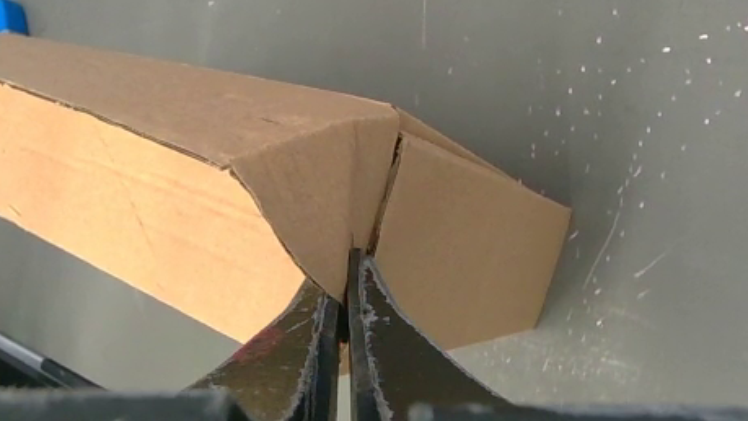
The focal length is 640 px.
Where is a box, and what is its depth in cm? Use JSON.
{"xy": [212, 188], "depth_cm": 17.5}
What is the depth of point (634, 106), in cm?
29.6
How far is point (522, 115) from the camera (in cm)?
32.3
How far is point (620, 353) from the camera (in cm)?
28.6
